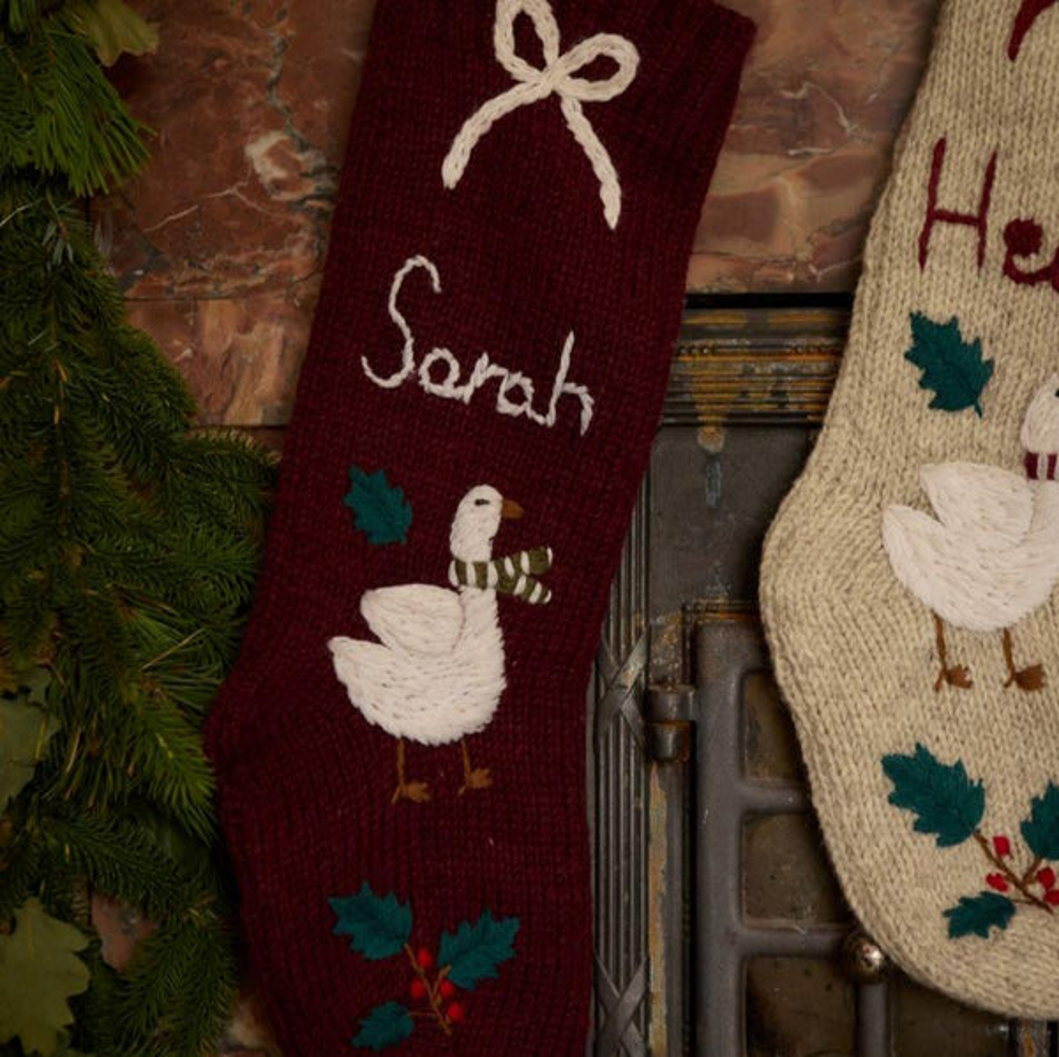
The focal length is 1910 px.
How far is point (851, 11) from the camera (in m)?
1.031
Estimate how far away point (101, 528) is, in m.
0.948
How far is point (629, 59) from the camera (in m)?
1.002
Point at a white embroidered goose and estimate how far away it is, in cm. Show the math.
Pixel: (442, 641)
Edge pixels: (396, 800), (502, 496)
Span in the image = sqrt((502 - 396)**2 + (800 - 496)**2) = 322 px
Real span ~ 16.6 cm
Depth = focal length * real span / span in the image = 1910 * 16.6 / 322 = 98.5 cm
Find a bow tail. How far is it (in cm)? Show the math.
Pixel: (595, 159)
Edge pixels: (569, 97), (616, 226)
Span in the image = sqrt((616 - 569)**2 + (226 - 97)**2) = 137 px
Real span ~ 7.2 cm
Depth = focal length * real span / span in the image = 1910 * 7.2 / 137 = 100.4 cm
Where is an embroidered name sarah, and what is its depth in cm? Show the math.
Pixel: (482, 371)
Edge pixels: (390, 318), (590, 420)
Span in the image = sqrt((590 - 390)**2 + (420 - 318)**2) = 225 px
Real span ~ 11.7 cm
Depth = focal length * real span / span in the image = 1910 * 11.7 / 225 = 99.3 cm
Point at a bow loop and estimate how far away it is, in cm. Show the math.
Pixel: (590, 57)
Edge pixels: (565, 83), (636, 52)
Span in the image = sqrt((636 - 565)**2 + (83 - 52)**2) = 77 px
Real span ~ 4.1 cm
Depth = focal length * real span / span in the image = 1910 * 4.1 / 77 = 101.7 cm
